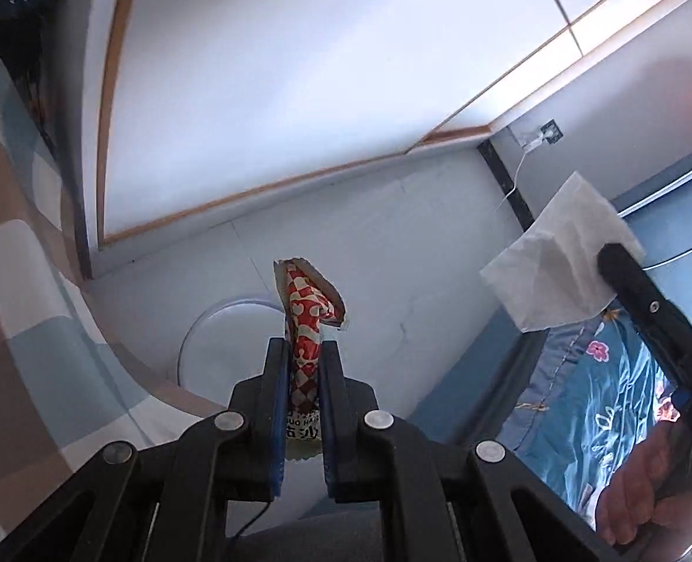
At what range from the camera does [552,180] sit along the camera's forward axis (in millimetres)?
1336

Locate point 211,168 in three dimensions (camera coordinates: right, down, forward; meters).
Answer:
(-0.168, -0.143, 0.418)

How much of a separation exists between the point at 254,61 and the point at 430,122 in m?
0.589

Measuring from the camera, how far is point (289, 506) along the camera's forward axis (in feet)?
1.839

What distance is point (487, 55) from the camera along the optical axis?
0.507 meters

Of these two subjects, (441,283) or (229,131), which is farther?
(441,283)

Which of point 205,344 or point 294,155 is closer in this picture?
point 205,344

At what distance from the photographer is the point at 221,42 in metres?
0.217

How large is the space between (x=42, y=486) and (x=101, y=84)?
0.253 m

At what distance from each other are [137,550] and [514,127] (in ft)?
5.452

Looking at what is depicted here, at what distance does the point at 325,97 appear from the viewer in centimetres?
40.0

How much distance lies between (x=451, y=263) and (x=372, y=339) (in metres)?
0.413

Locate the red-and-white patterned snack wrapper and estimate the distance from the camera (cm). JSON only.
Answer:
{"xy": [305, 319], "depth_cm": 12.3}

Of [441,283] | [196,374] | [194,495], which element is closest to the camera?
[194,495]

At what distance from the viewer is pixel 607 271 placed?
0.453 ft

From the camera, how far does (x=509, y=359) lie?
720mm

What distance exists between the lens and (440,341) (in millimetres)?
922

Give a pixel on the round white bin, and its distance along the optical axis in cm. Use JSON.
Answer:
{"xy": [226, 342], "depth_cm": 42.6}

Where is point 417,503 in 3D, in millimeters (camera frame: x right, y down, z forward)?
(14, 40, 56)
